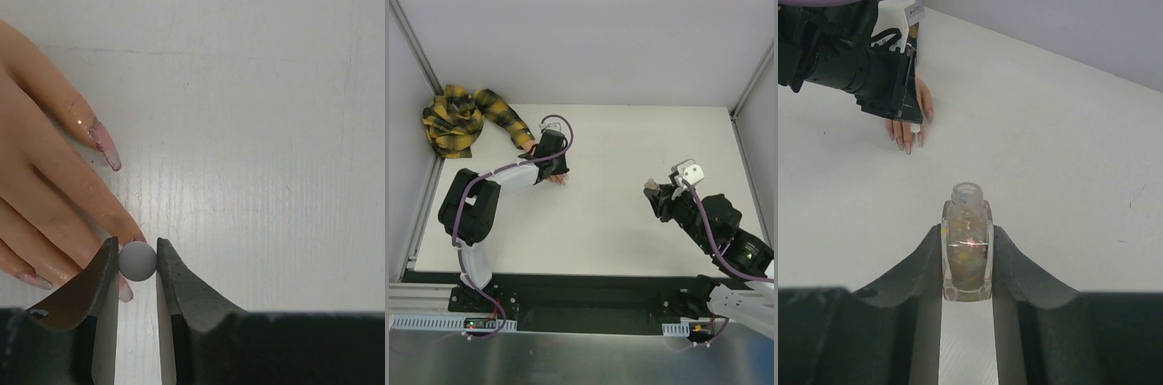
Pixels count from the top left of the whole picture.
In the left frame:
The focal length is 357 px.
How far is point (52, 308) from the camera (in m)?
0.080
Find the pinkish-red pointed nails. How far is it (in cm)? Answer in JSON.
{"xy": [107, 151], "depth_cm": 17.2}
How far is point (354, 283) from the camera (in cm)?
23.2
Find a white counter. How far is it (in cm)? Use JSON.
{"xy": [285, 165], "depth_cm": 21.1}
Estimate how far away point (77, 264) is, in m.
0.179
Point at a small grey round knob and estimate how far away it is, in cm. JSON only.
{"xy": [138, 263], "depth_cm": 13.1}
